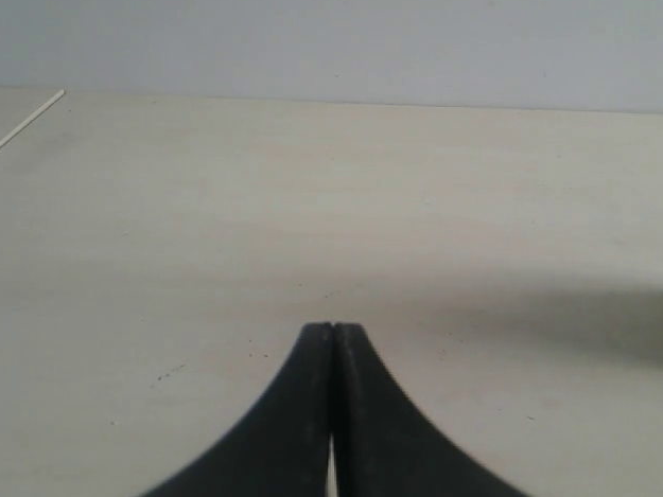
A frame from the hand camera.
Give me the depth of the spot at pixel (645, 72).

Depth: 62.1 cm.

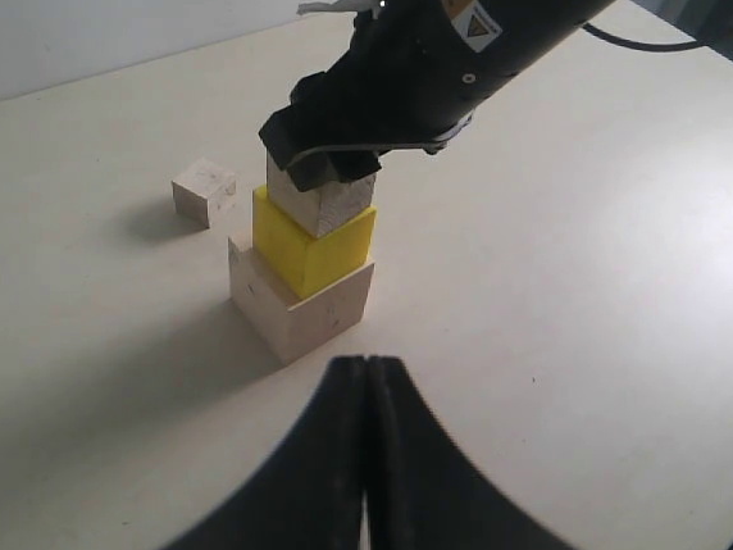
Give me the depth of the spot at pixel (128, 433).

Depth: 44.8 cm.

